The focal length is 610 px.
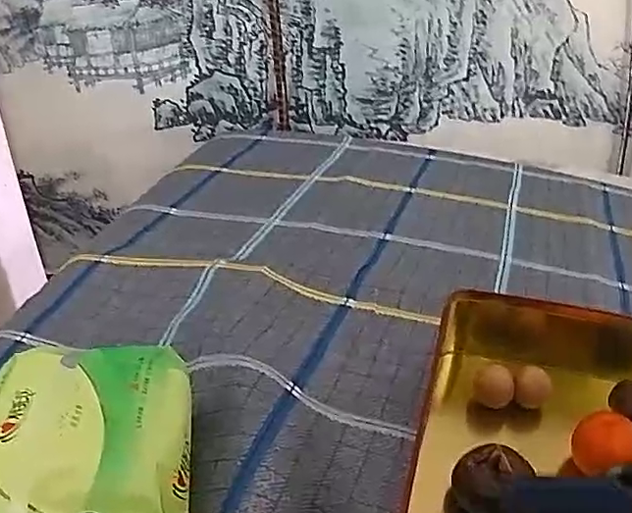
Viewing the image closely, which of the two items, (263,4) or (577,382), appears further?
(263,4)

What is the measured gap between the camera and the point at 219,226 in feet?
1.765

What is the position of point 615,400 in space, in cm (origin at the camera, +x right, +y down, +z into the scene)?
(17.3, 7.3, 30.6)

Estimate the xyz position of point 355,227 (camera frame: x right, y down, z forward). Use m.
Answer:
(0.035, -0.026, 0.530)

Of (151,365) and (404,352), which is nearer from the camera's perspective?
(151,365)

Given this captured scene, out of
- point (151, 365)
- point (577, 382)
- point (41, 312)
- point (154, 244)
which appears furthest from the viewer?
point (154, 244)

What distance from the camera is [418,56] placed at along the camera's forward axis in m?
0.785

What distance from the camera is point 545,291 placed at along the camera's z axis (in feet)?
1.448

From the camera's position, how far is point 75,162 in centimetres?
95.4

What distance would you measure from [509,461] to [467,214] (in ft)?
1.075

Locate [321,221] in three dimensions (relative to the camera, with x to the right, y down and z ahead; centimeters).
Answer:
(0.5, -3.2, 54.0)

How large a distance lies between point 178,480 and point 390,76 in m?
0.680

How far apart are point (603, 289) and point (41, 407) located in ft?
1.351

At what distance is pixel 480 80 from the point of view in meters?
0.784

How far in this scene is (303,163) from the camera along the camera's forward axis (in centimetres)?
67.2

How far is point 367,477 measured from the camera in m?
0.289

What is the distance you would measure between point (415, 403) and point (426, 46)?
580 mm

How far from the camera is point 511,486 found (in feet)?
0.696

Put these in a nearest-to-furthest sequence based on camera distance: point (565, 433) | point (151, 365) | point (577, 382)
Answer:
point (151, 365), point (565, 433), point (577, 382)

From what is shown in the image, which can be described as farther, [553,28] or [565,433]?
[553,28]

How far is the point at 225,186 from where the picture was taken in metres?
0.616

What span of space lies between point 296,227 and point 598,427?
0.322m

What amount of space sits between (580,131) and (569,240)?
1.141 ft
